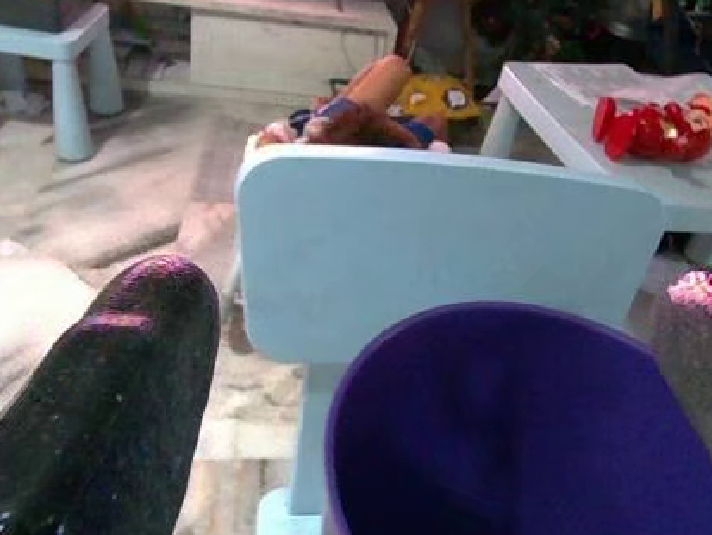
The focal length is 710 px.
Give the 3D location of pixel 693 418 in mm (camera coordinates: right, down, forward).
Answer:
(46, 20, 93)

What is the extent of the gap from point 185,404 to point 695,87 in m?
1.370

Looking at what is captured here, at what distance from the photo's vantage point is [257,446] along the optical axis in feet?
3.521

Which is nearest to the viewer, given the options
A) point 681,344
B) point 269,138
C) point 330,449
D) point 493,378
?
point 681,344

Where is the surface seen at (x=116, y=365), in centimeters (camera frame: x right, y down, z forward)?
(-2.4, 1.0, 7.2)

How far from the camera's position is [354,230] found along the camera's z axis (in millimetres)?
564

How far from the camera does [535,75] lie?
49.72 inches

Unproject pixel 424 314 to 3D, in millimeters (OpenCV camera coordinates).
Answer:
(46, 31, 462)

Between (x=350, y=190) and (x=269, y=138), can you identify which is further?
(x=269, y=138)

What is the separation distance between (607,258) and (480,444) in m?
0.200

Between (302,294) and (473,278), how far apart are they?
0.146 metres

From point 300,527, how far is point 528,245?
0.340m

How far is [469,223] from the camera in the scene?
0.574 metres

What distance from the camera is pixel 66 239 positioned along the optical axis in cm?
138.3

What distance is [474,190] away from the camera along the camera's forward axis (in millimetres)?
562

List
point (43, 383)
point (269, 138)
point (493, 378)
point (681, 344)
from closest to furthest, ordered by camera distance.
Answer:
point (43, 383) → point (681, 344) → point (493, 378) → point (269, 138)

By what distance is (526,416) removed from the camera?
531 mm

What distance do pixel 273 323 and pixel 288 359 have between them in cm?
4.1

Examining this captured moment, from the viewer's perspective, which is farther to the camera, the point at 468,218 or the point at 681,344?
the point at 468,218

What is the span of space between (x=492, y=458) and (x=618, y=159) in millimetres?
624

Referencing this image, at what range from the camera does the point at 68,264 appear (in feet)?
4.352

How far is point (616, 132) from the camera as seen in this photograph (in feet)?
3.302

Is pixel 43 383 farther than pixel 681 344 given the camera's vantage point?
No
